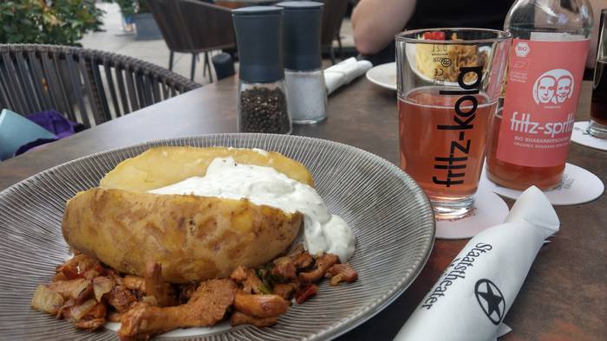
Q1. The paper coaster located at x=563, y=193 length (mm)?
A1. Estimated 95 mm.

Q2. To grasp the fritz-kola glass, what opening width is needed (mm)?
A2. About 66 mm, judging by the image.

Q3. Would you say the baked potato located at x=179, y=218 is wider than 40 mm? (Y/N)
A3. Y

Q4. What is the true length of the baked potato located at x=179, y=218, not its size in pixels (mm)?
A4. Best guess, 141 mm.

